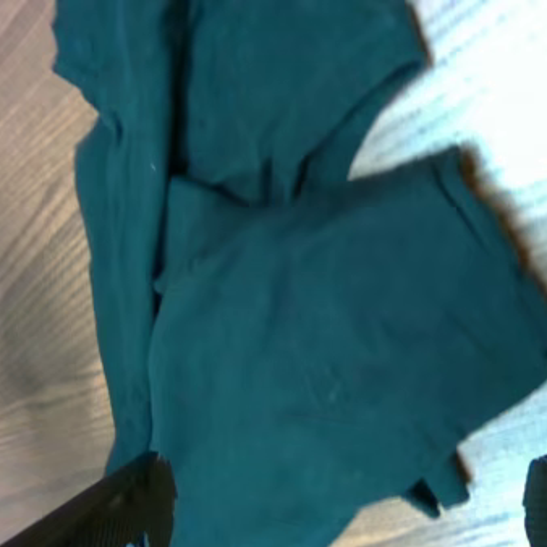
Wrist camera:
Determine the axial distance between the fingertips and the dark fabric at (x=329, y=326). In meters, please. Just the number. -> 0.168
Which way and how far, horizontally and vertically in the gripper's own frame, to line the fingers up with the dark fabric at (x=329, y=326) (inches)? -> 0.4 left, then 2.3 down
